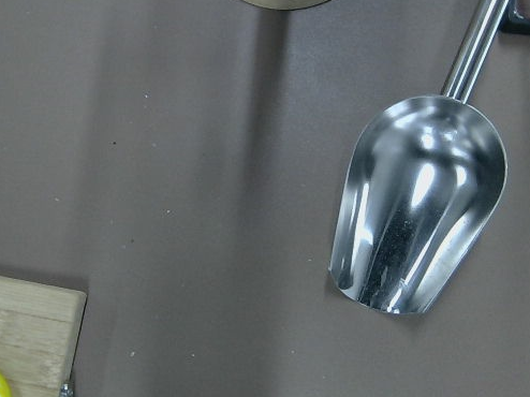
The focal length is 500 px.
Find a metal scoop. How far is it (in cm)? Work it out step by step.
Location: (427, 173)
Edge pixels: (389, 108), (504, 177)
Size in pixels = √((504 − 389)² + (177 − 108)²) = 134 px
Physical size ≈ 8.4 cm
Distance from the camera = focal length × physical size ÷ size in pixels = 500 × 8.4 ÷ 134 = 31.3 cm
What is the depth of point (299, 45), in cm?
38.4
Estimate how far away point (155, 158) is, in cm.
37.6
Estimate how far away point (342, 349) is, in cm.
34.4
